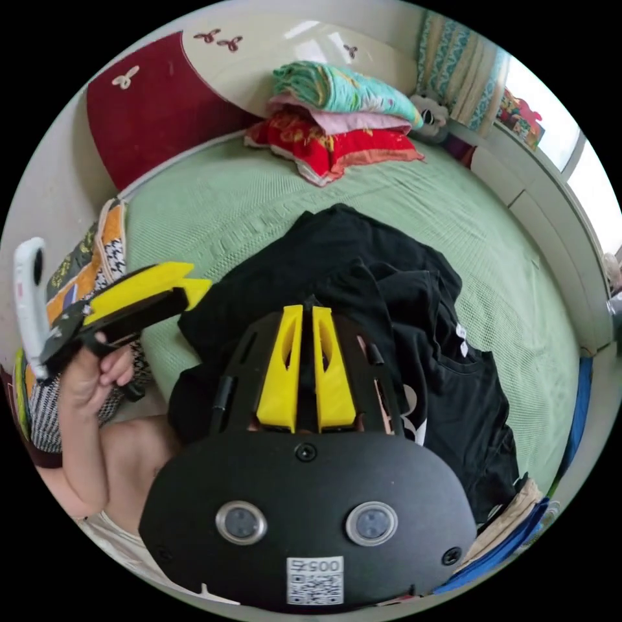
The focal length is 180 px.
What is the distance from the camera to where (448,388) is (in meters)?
0.237

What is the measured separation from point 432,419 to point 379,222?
359 millimetres

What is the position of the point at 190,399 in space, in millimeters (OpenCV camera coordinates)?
(-187, 129, 220)

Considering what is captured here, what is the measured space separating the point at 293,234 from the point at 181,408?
0.335 m

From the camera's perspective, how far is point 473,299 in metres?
0.308

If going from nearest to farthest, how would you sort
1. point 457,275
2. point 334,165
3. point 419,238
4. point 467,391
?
point 467,391 → point 457,275 → point 419,238 → point 334,165

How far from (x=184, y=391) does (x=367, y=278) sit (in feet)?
1.037

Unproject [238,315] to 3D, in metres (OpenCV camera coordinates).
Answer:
(-0.100, 0.001, 0.230)

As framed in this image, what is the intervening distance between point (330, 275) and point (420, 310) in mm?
137

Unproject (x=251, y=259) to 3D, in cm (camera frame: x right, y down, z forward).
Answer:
(-9.2, -8.2, 25.5)

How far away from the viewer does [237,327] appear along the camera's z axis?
22.9 cm

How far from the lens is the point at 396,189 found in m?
0.438

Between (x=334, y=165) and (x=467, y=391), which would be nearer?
(x=467, y=391)

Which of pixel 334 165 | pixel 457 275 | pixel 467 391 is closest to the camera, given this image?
pixel 467 391

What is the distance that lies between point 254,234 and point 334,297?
216 mm

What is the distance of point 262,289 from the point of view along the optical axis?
23.5 cm

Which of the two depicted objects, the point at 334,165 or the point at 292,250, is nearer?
the point at 292,250

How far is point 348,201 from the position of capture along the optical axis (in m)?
0.386

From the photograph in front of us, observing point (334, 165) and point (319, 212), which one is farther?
point (334, 165)

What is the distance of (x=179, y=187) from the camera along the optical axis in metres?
0.368

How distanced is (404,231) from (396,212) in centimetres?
7.2

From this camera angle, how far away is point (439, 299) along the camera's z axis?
9.45 inches

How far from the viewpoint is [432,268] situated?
0.278 m
